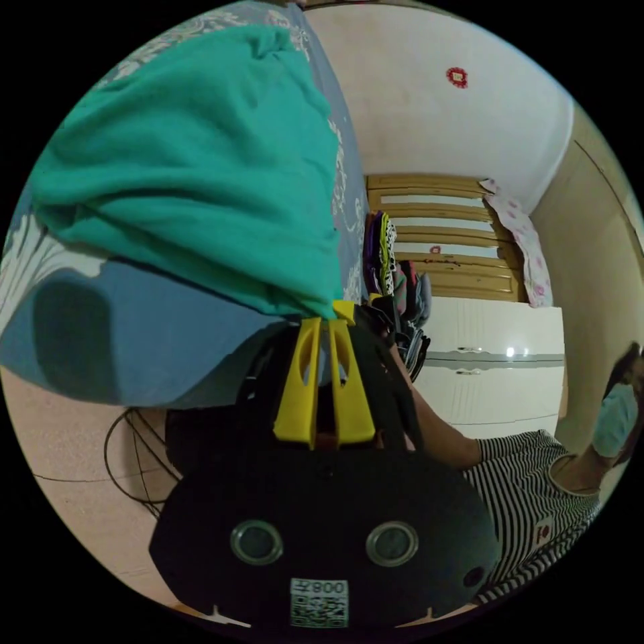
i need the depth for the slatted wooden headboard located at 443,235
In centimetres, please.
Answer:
199.9 cm
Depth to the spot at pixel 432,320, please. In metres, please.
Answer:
1.807 m
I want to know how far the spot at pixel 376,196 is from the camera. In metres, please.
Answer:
2.432 m
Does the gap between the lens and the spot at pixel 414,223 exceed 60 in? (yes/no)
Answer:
Yes
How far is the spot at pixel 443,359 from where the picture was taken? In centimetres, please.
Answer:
167.9 cm
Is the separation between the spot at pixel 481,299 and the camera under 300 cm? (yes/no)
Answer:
Yes
